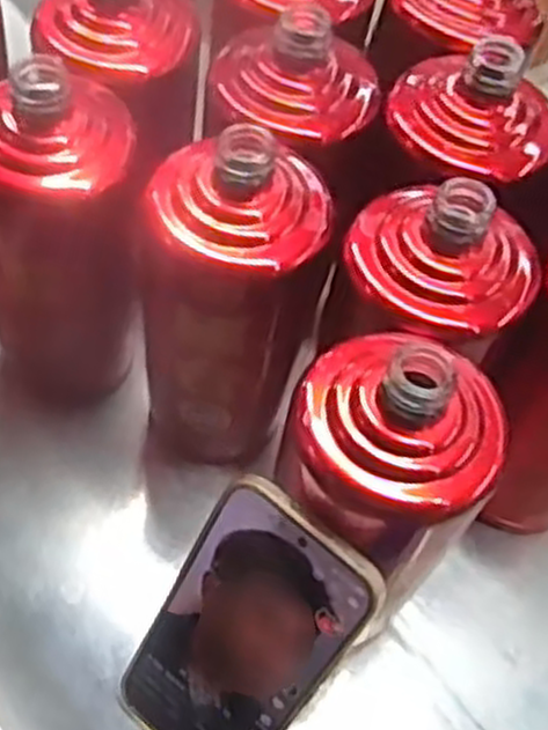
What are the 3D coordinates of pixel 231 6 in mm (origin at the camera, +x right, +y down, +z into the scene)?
(-25, -193, 526)

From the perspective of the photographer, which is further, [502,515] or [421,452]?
[502,515]

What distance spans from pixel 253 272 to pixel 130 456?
165 millimetres

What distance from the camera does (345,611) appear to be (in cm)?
34.9

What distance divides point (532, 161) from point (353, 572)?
22.7 cm

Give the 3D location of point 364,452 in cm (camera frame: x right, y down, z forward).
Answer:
(3.3, 3.4, 34.8)

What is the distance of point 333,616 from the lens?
1.162 ft

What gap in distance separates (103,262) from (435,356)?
21.3 centimetres

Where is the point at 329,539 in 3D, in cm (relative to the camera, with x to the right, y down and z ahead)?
(2.1, 6.8, 34.7)

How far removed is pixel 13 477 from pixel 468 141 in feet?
0.964

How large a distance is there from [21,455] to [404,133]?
10.43 inches

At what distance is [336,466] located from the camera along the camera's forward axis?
350 mm

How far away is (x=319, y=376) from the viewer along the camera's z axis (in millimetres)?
363

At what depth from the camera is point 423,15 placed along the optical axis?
513mm

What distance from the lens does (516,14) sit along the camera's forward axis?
51.4cm

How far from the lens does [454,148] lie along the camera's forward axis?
1.560 feet

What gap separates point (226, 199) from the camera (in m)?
0.402

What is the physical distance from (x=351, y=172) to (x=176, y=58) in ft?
0.363

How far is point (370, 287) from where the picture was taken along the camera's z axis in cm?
40.6
